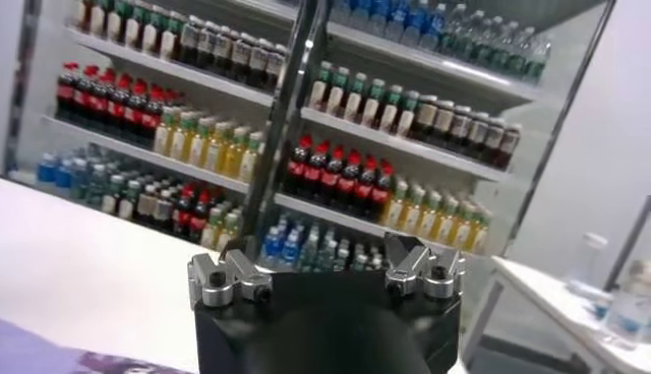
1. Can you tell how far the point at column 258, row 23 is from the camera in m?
1.49
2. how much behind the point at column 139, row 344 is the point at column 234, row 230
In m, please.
1.06
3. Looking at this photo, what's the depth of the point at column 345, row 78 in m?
1.32
